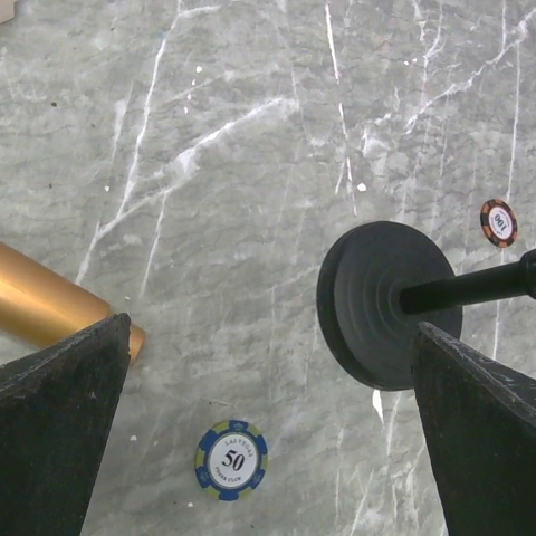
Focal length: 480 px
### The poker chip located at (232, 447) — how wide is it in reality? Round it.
0.04 meters

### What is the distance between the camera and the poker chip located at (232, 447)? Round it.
0.25 meters

